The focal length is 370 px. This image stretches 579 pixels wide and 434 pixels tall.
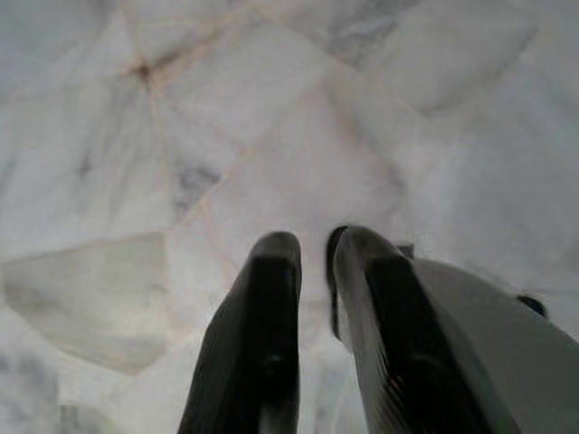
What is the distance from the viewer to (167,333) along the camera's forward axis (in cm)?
66.3

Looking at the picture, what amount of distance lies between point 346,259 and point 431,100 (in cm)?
63.4

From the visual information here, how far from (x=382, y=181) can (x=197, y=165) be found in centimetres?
32.8

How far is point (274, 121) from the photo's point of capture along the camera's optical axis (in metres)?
0.659

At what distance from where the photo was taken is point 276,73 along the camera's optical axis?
2.168ft

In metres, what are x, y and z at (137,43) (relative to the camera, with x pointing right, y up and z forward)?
(-0.290, 0.325, 0.689)

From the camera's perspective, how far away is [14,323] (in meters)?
0.681

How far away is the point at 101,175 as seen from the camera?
681 mm

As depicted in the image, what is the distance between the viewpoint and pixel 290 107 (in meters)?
0.657

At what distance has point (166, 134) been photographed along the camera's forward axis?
67.4 centimetres

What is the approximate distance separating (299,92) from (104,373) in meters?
0.618

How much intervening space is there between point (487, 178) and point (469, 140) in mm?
71

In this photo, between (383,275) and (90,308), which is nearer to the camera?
(383,275)

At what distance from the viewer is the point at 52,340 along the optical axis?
67.9 centimetres

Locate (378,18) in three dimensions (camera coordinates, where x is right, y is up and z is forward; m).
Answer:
(0.150, 0.351, 0.649)

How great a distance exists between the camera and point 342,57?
2.140 ft

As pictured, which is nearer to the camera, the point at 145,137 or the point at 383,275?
the point at 383,275

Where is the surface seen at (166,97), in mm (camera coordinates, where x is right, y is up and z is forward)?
(-232, 221, 677)

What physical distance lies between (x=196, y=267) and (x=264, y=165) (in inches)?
8.51

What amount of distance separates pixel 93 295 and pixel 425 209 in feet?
2.010
